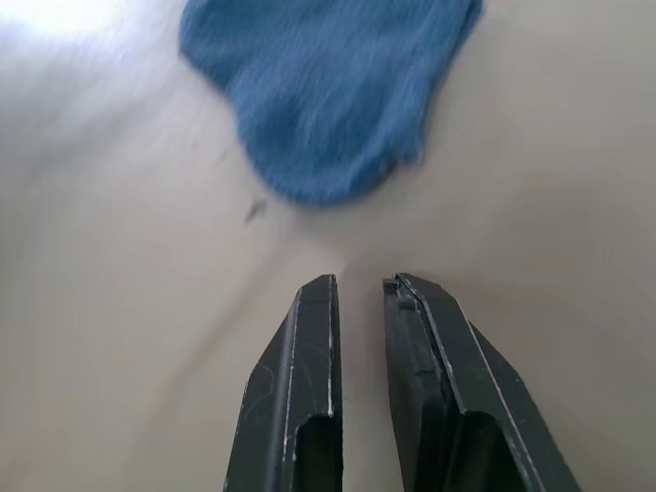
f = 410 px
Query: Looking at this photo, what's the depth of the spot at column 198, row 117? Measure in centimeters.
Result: 15.8 cm
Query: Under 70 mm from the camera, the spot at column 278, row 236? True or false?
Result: False
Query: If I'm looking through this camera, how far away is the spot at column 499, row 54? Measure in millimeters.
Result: 120 mm
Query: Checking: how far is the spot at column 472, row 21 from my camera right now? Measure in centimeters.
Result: 12.7 cm
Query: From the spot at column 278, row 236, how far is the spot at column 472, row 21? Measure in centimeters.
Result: 9.2 cm
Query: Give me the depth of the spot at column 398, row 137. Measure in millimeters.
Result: 116 mm
